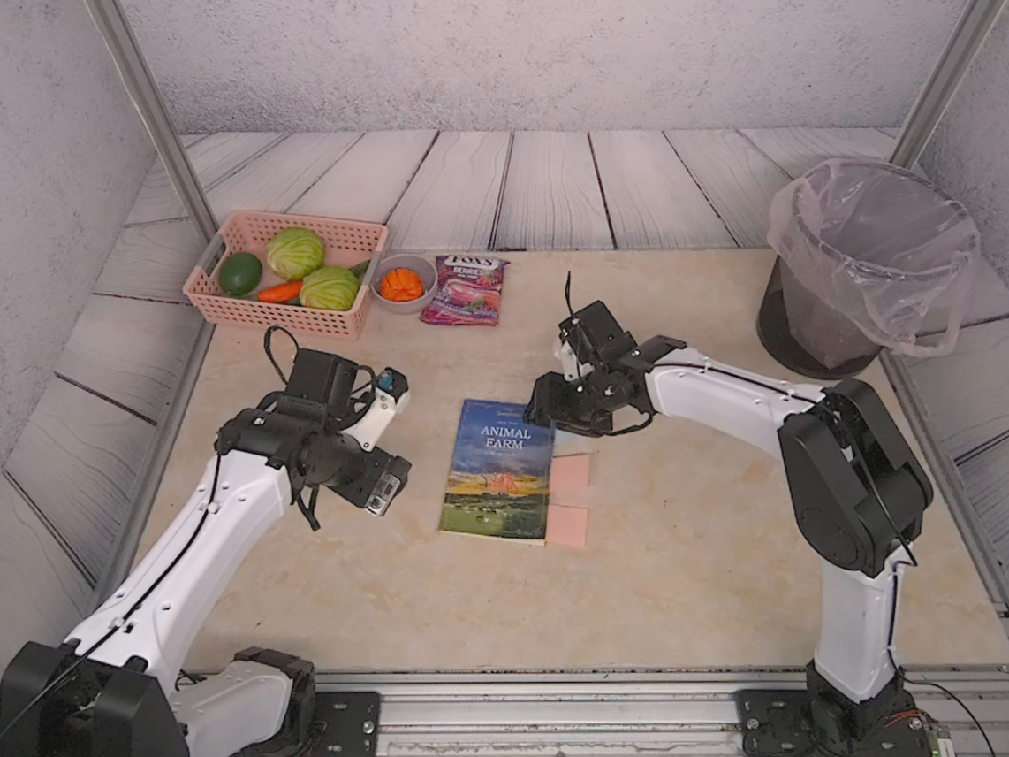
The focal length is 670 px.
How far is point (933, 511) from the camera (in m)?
0.91
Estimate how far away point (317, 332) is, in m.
1.10
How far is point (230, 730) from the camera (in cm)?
55.1
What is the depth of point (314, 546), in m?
0.89
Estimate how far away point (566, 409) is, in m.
0.85
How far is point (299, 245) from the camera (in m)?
1.15
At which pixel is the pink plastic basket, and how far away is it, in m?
(346, 244), 1.215 m
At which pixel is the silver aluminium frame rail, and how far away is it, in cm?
(438, 725), 75.9 cm
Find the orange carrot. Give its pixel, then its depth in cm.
(280, 292), 115.0 cm
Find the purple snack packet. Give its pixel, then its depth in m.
(465, 291), 1.148 m
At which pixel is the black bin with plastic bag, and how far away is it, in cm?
(874, 256), 102.2 cm
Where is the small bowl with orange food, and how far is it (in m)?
(401, 282), 1.102 m
